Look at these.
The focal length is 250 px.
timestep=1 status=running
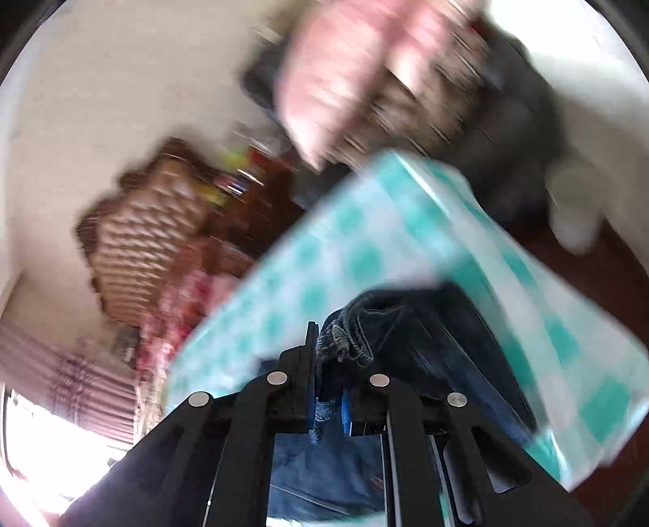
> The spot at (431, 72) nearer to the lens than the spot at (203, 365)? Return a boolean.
True
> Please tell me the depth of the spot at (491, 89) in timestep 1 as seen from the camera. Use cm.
45.0 cm.
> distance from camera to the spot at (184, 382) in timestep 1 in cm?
74.4 cm.
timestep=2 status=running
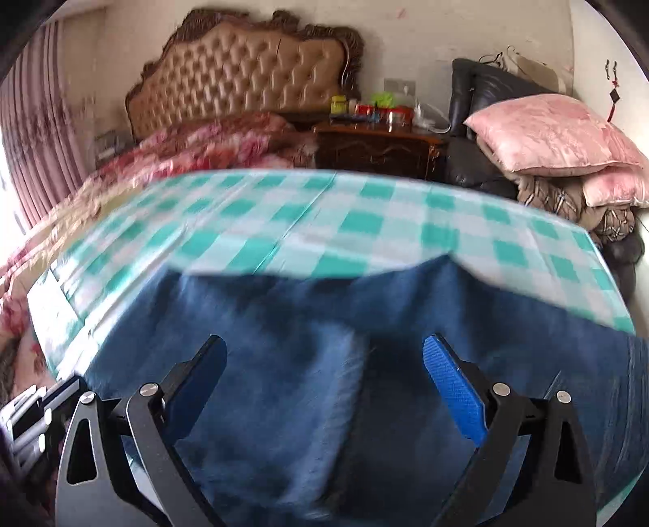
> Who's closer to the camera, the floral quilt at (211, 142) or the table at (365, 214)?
The table.
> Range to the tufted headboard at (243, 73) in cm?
114.7 cm.
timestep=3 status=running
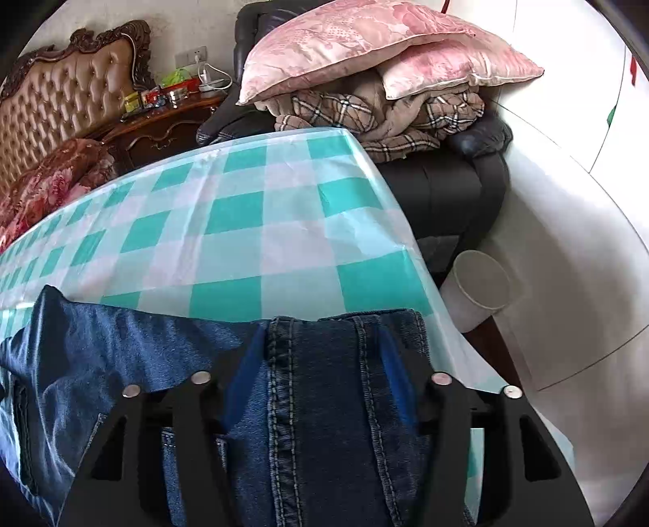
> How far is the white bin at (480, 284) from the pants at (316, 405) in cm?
82.6 cm.
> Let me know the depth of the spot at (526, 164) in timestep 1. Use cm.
50.5 cm.
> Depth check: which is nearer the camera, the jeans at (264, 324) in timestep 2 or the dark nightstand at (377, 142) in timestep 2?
The jeans.
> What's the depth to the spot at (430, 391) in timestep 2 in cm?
16.5 cm.
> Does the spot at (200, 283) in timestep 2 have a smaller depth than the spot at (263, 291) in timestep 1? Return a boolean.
True
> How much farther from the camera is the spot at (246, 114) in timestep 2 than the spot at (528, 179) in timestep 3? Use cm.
68.0 cm.
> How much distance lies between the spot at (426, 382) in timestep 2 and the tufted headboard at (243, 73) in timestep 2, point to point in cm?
174.6 cm.
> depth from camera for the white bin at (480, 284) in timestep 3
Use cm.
73.4 cm.
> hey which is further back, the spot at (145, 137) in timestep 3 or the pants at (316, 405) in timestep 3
The spot at (145, 137) in timestep 3.
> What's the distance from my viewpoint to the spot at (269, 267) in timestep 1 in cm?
60.3 cm.
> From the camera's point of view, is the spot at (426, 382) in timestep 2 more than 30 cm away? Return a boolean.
False
